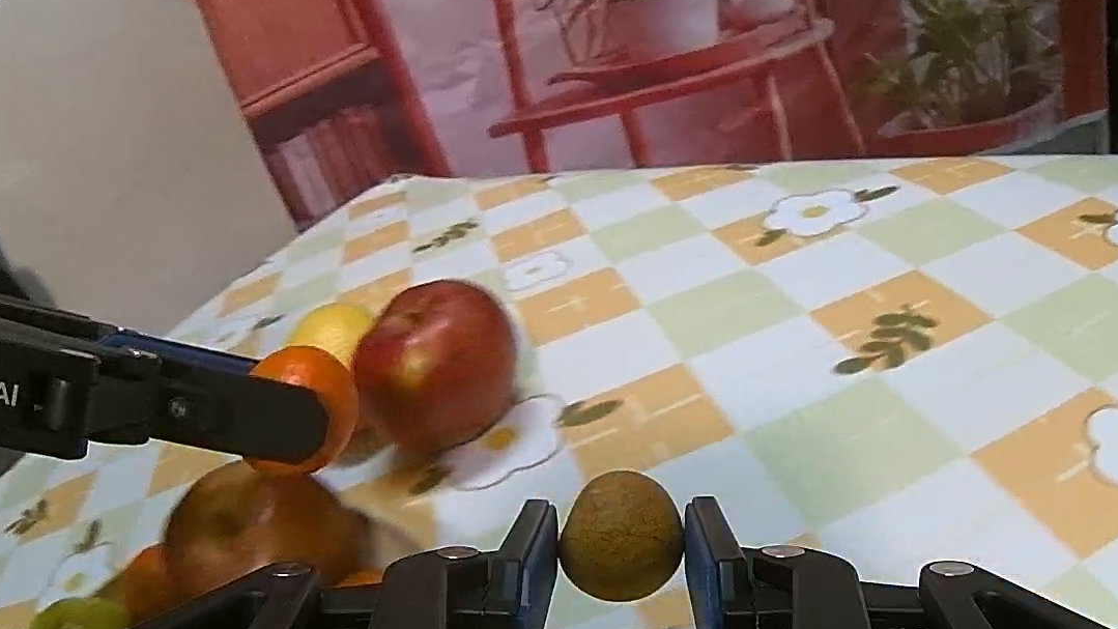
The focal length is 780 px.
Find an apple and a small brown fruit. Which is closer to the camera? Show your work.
Apple: pixel (434, 367), depth ≈ 27.5 cm
Small brown fruit: pixel (624, 536), depth ≈ 13.7 cm
Comparison: 13.7 < 27.5
Answer: small brown fruit
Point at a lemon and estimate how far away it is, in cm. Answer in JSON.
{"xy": [336, 325], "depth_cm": 32.3}
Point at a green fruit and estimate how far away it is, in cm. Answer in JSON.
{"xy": [65, 625], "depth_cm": 19.9}
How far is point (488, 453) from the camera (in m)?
0.299
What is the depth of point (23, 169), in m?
1.027
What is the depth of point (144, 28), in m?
0.993
